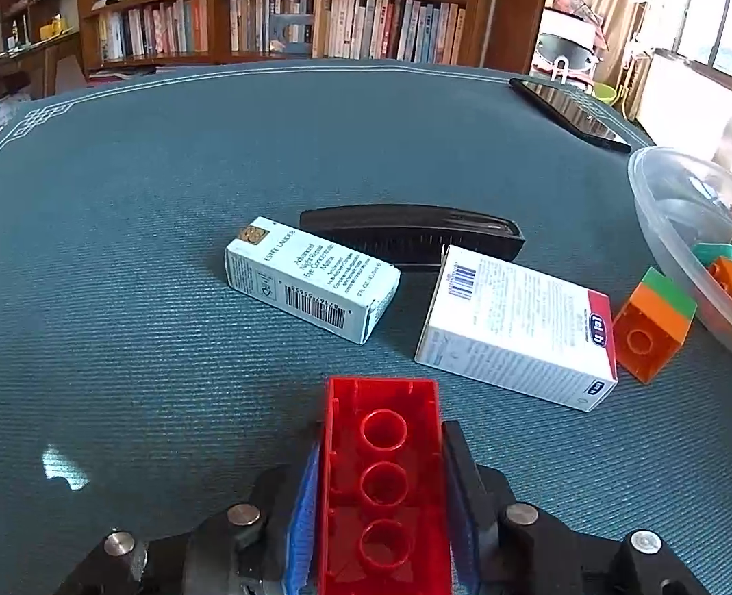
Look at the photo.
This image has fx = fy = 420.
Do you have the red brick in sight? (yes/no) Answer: yes
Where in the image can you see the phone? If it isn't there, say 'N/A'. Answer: (568, 114)
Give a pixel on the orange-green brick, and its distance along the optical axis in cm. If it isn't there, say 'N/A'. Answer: (654, 322), 14.5 cm
